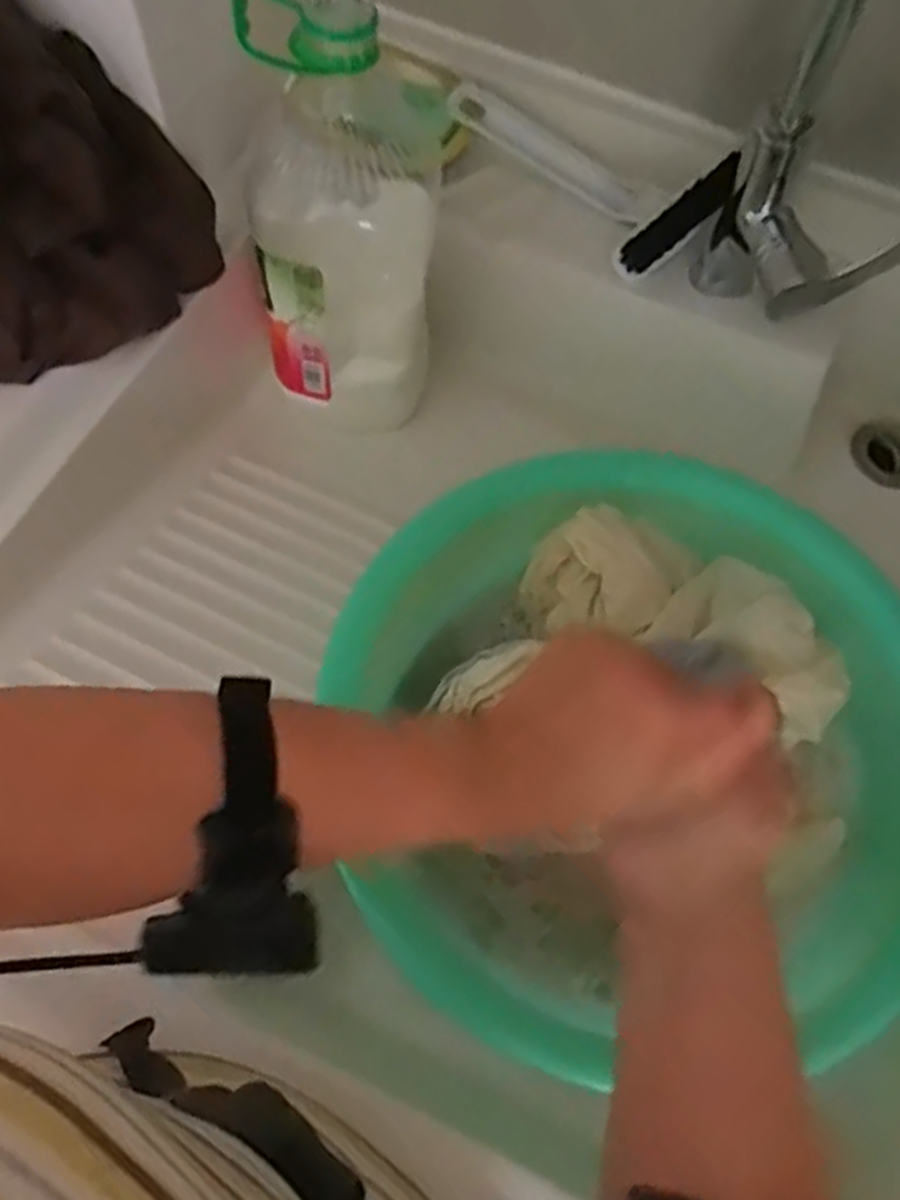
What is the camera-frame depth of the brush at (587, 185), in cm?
64.4
